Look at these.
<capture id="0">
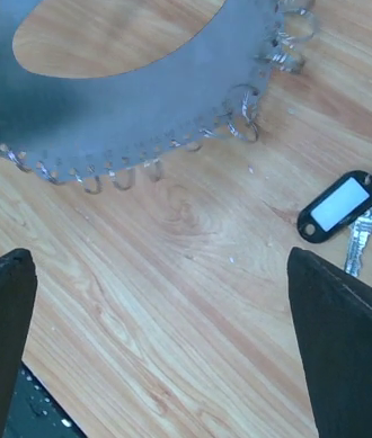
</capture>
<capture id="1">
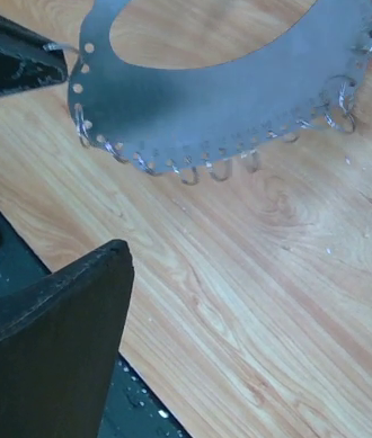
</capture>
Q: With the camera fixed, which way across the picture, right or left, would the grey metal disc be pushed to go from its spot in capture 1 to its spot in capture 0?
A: Left
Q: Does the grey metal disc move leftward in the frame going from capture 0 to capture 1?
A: No
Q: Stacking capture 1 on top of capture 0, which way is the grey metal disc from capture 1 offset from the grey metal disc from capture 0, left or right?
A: Right
